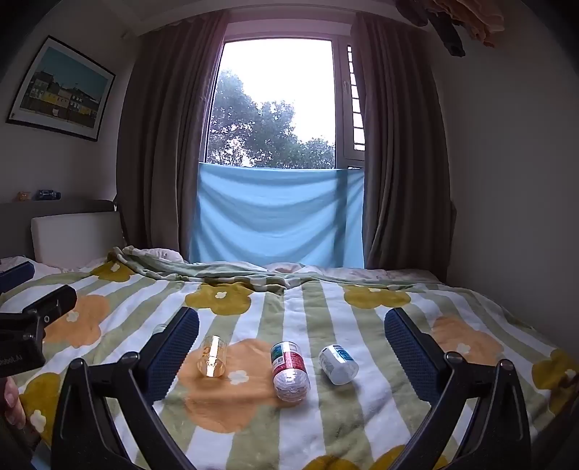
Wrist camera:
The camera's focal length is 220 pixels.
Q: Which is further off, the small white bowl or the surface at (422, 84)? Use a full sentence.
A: I can't tell, because I don't see any small white bowl.
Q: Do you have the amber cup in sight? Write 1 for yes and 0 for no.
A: 1
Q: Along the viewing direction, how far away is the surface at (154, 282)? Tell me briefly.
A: Estimated at 31.0 inches.
